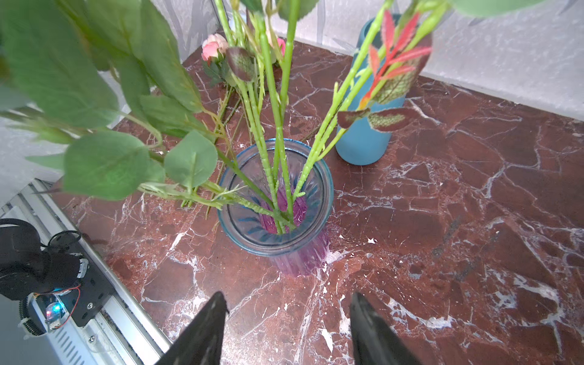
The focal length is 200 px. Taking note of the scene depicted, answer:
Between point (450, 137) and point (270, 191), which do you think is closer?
point (270, 191)

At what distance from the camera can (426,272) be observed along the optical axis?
0.323m

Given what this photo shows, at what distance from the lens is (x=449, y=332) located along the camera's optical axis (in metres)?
0.289

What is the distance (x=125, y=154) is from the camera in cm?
9.9

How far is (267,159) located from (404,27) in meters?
0.128

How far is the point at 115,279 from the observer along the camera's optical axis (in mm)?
392

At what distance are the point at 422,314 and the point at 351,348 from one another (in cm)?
11.5

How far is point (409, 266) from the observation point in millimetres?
330

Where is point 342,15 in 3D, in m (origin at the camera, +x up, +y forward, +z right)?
(0.408, 0.529, 0.151)

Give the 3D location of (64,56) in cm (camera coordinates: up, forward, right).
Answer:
(4.8, 8.3, -8.9)

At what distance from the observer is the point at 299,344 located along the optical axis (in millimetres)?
309

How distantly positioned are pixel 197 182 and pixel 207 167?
1.2 centimetres

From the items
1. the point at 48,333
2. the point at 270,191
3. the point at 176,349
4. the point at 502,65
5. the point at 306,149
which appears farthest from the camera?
the point at 502,65

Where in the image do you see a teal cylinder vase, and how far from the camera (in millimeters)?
[363, 139], 346 millimeters

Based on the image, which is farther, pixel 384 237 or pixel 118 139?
pixel 384 237

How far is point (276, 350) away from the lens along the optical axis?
1.017 ft

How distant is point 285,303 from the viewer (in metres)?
0.334

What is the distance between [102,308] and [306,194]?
441 millimetres
